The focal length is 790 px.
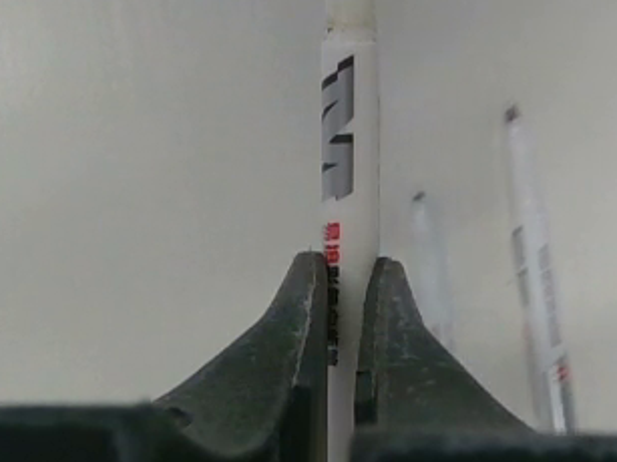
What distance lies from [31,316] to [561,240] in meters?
0.157

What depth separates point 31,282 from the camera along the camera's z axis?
22.2cm

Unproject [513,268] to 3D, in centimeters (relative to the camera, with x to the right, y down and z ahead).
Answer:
(6.4, 1.2, 24.1)

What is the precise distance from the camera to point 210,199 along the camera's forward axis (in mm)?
228

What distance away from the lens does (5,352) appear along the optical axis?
222mm

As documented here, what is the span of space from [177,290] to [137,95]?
0.183 ft

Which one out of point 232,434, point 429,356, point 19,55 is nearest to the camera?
point 232,434

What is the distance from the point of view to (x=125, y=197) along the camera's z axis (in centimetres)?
22.5

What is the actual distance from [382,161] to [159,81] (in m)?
0.068

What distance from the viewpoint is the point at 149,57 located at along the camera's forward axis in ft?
0.735

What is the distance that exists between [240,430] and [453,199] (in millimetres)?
173

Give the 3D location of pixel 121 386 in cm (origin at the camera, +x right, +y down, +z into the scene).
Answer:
(-5.1, 4.3, 22.7)

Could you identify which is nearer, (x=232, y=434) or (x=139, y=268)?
(x=232, y=434)

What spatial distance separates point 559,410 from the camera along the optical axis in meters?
0.239

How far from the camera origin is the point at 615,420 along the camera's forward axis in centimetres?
24.8

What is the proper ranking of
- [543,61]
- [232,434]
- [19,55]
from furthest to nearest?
[543,61]
[19,55]
[232,434]

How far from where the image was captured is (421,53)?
0.235m

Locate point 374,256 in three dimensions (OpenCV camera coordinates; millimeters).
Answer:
(12, 4, 143)

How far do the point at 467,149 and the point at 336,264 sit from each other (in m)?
0.112

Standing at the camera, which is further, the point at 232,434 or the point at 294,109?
the point at 294,109

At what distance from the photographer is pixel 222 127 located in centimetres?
22.8
